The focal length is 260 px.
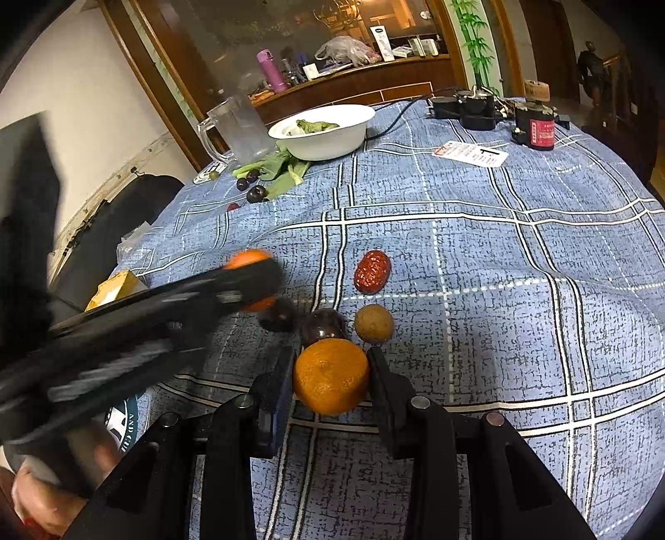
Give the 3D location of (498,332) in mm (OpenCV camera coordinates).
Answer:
(93, 25, 115)

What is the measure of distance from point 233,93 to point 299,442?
1547 mm

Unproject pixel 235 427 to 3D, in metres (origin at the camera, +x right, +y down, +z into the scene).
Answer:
(-0.028, 0.042, 0.064)

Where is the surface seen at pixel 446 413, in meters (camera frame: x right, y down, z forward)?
(0.038, 0.041, 0.069)

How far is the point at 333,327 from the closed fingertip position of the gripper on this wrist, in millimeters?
16

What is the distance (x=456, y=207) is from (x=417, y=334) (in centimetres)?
11.4

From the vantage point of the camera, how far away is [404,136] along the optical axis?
300 millimetres

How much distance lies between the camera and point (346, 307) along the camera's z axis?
163 millimetres

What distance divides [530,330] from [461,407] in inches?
2.30

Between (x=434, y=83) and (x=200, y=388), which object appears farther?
(x=434, y=83)

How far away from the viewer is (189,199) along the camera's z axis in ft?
1.529

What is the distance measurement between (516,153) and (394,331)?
26.0 centimetres

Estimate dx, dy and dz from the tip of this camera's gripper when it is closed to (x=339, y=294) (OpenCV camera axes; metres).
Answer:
(0.006, -0.031, 0.043)

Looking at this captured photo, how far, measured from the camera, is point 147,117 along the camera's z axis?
1071 mm

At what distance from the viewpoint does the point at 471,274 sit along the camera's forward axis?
5.47 inches

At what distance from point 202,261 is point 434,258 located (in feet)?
0.738

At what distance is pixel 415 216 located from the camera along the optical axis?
7.41 inches

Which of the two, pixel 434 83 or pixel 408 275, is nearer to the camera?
pixel 408 275

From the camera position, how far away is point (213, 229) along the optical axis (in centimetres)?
29.4

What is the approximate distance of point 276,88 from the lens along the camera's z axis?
2.738ft

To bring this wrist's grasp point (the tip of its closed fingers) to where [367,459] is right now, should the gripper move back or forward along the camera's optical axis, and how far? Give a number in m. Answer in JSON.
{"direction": "back", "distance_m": 0.029}

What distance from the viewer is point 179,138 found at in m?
1.131

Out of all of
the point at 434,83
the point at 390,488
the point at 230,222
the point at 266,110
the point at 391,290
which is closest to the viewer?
the point at 390,488

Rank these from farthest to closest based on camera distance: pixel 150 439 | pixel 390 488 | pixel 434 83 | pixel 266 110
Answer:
pixel 266 110 → pixel 434 83 → pixel 390 488 → pixel 150 439

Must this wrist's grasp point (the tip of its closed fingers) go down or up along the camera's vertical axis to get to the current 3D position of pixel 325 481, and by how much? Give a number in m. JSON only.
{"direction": "down", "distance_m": 0.060}

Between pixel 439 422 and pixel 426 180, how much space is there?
0.216 m

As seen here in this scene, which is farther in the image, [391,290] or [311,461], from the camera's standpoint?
[391,290]
